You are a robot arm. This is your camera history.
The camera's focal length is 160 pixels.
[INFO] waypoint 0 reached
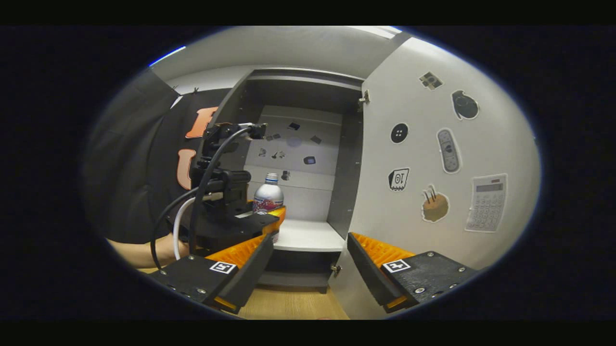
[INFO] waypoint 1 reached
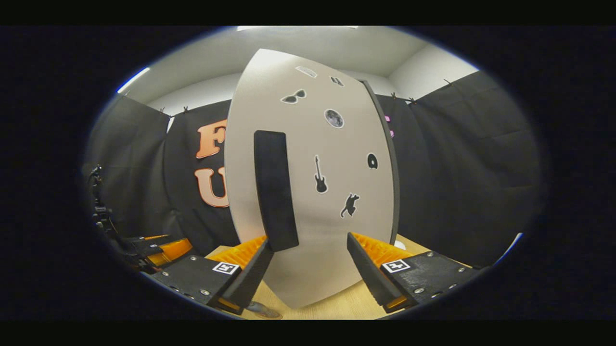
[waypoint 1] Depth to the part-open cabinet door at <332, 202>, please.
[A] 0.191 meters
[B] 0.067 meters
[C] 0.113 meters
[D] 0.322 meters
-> A
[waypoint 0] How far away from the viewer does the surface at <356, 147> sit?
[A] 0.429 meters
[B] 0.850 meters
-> A
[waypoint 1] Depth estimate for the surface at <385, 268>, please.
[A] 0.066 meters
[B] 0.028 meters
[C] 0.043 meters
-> A
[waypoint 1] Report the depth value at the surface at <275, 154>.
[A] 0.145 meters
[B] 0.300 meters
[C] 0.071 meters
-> A
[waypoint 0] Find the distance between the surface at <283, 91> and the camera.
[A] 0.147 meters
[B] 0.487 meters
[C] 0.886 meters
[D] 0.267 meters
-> B
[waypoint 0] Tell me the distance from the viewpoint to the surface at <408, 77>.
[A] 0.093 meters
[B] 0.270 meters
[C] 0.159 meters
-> C
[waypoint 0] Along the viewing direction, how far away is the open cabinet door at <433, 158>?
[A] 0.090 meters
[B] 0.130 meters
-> B
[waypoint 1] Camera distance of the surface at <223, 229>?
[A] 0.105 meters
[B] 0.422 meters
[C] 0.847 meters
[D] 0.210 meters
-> C
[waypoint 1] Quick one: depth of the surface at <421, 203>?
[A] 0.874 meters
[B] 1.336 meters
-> A
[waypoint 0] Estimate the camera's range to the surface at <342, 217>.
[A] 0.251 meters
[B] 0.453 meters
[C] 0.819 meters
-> B
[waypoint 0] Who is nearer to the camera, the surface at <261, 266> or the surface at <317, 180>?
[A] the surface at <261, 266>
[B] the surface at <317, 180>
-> A
